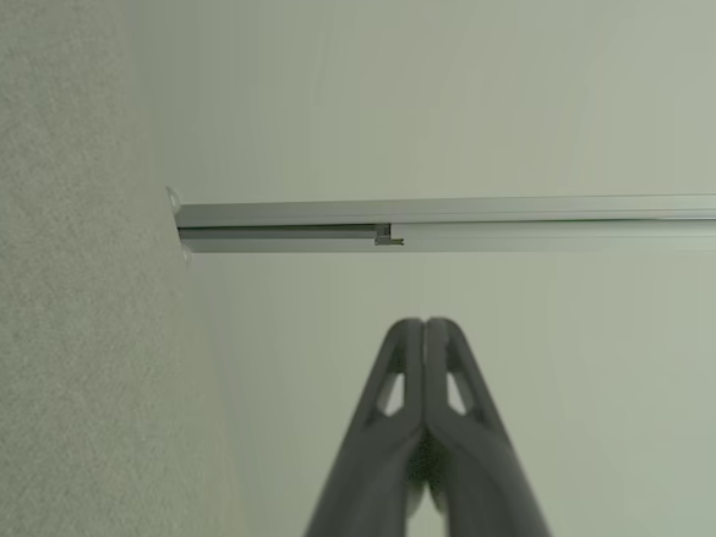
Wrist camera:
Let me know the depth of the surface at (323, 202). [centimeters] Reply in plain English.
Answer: Measured from the camera, the surface at (323, 202) is 72 centimeters away.
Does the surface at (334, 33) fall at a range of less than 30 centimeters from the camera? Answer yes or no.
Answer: no
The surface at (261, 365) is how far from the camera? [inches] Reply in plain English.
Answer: The surface at (261, 365) appears at a camera distance of 32 inches.
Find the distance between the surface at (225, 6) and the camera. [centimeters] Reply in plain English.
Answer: In this image, the depth of the surface at (225, 6) is roughly 65 centimeters.
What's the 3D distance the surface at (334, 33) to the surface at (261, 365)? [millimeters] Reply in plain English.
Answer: The 3D distance between the surface at (334, 33) and the surface at (261, 365) comes to 431 millimeters.
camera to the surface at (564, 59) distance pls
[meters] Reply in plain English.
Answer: Looking through the camera, the surface at (564, 59) is about 0.62 meters away.
